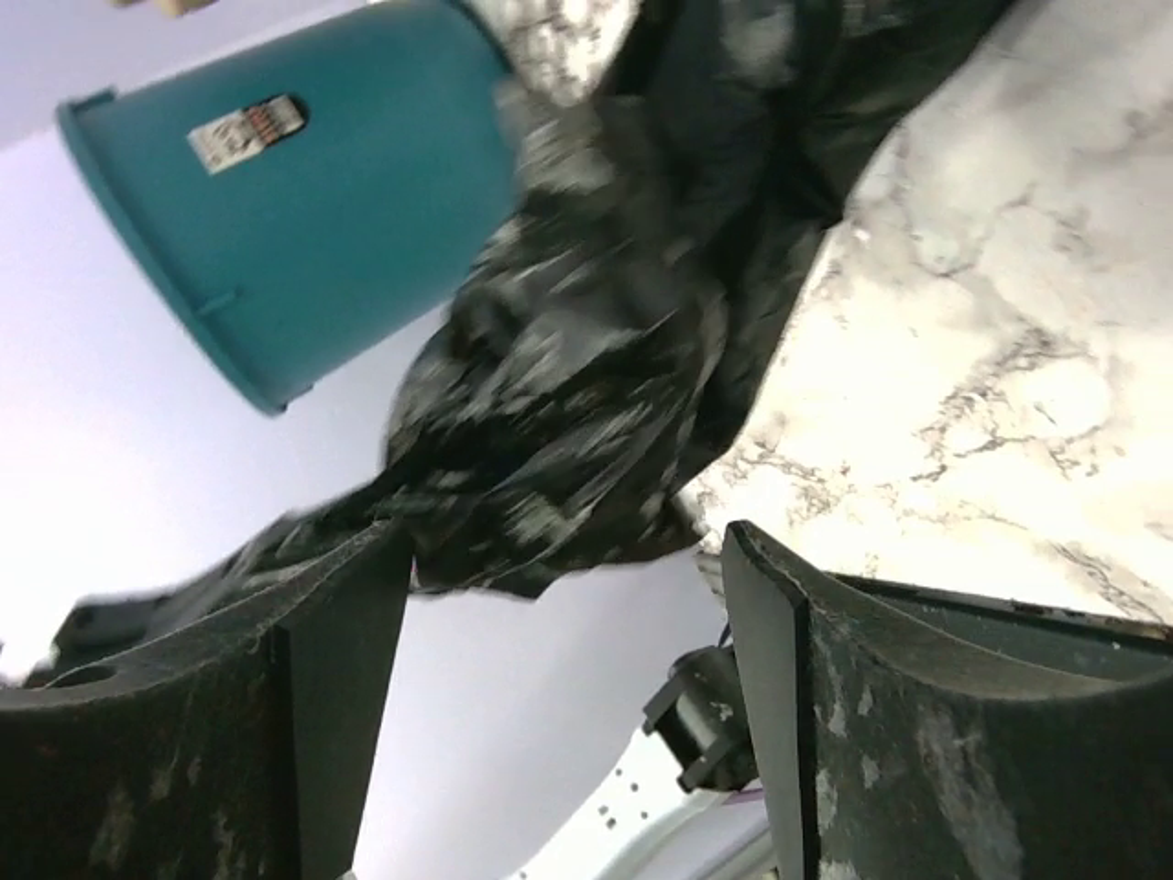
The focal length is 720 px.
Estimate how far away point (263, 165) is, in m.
0.43
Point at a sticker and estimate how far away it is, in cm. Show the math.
Location: (233, 138)
Edges: (197, 155), (299, 109)
Span in pixels = sqrt((299 - 197)^2 + (155 - 109)^2) = 112 px
Actual span: about 6.7 cm
Depth = focal length * actual span / span in pixels = 720 * 6.7 / 112 = 43.1 cm
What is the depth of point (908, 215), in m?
0.26
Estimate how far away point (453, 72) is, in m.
0.48
